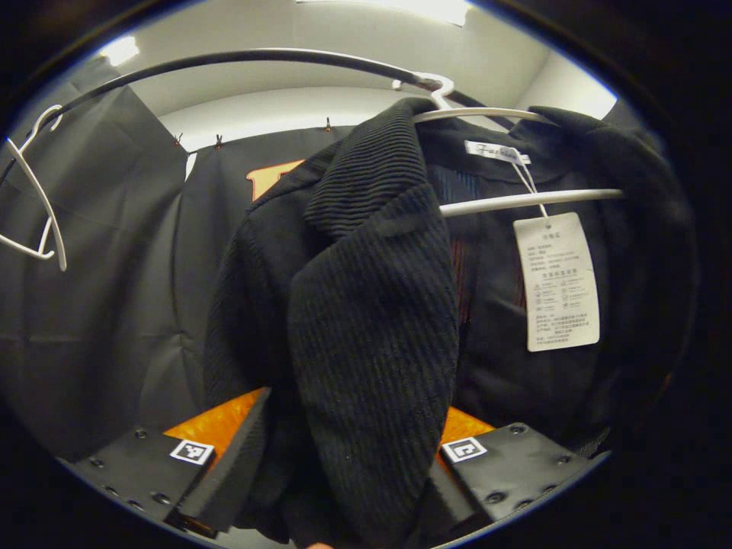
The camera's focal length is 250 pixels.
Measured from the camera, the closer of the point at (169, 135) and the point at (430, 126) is the point at (430, 126).
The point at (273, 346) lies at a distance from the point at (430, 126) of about 21.8 cm.
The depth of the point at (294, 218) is 15.3 cm.
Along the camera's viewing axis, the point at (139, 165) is 52.5 cm out.
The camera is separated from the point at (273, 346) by 13.8 cm.
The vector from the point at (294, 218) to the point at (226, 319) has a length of 9.1 cm.
